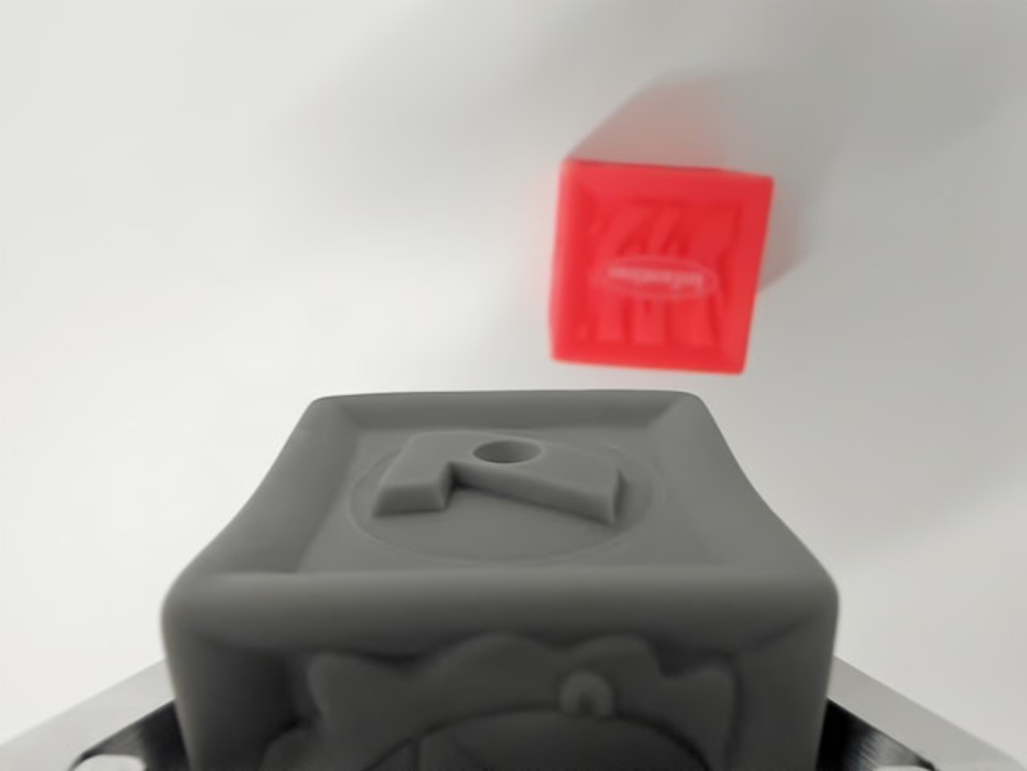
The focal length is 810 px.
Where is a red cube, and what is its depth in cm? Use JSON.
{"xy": [658, 241], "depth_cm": 21.8}
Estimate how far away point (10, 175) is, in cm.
26.4
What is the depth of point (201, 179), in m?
0.26
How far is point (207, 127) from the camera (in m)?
0.26
